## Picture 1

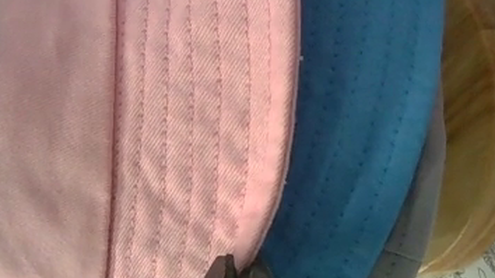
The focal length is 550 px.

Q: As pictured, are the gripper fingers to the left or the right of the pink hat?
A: right
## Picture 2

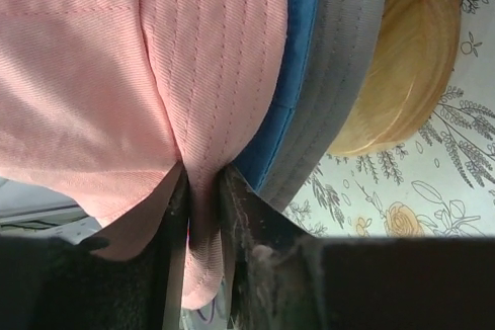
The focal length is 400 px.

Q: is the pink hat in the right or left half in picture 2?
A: left
